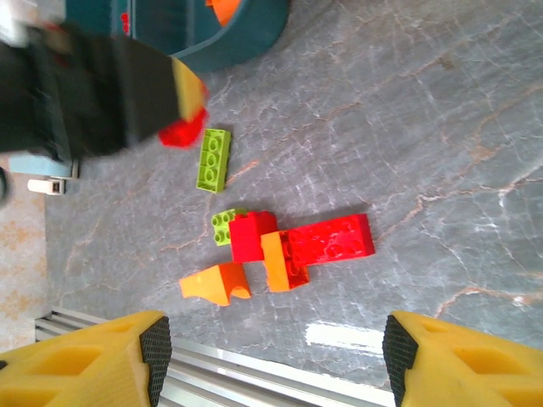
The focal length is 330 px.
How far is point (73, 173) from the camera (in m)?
0.553
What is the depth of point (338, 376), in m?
0.270
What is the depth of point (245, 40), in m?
0.277
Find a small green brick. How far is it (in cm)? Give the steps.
Position in the image: (214, 153)
Edge pixels: (209, 191), (217, 130)
Apparent size = √((217 - 209)² + (191 - 130)²) = 62 px
True size ≈ 6.5 cm
Depth = focal length · true size / apparent size = 330 · 6.5 / 62 = 34.6 cm
